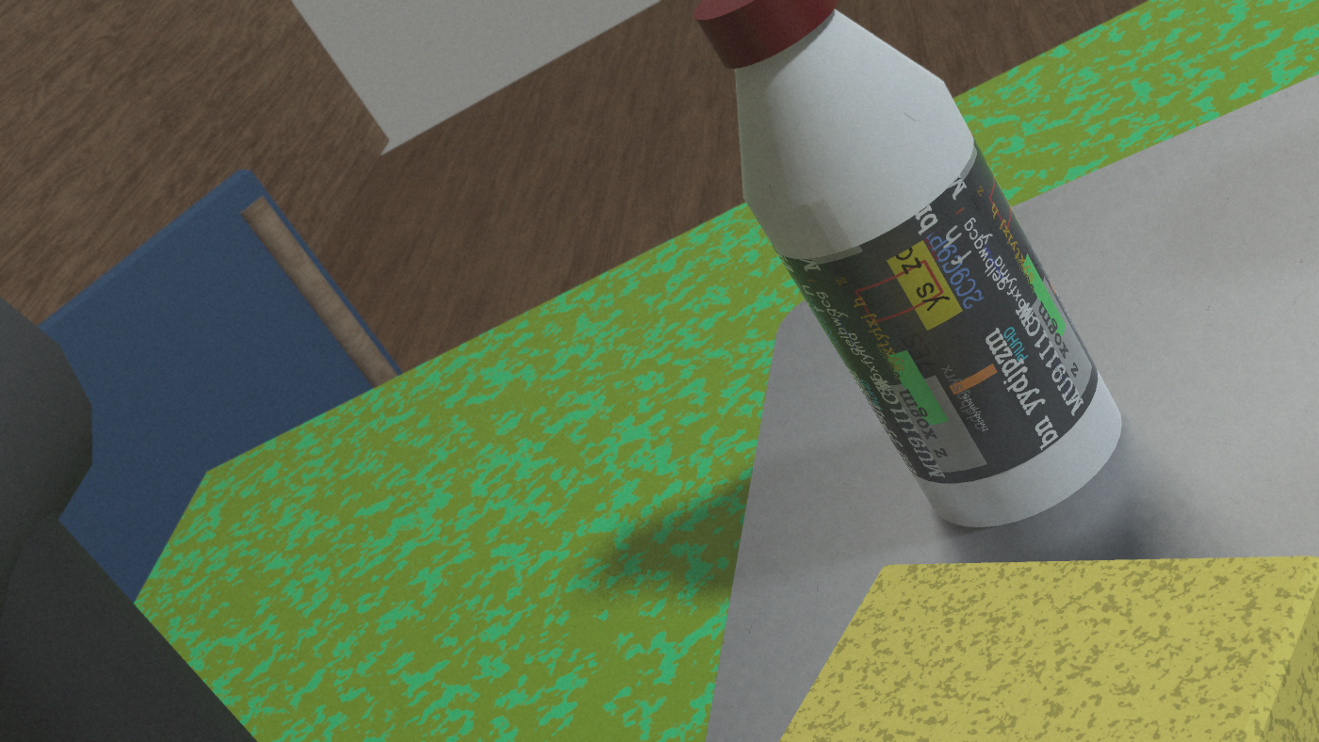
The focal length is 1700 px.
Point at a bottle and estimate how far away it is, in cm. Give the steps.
Location: (912, 261)
Opposite edges: (802, 294), (1000, 186)
Apparent size = √((1000 - 802)² + (294 - 186)²) = 226 px
True size ≈ 5.2 cm
Distance from the camera = focal length × true size / apparent size = 1700 × 5.2 / 226 = 39.1 cm
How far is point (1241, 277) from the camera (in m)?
0.451
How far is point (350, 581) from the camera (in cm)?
60.1
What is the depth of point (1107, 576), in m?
0.333
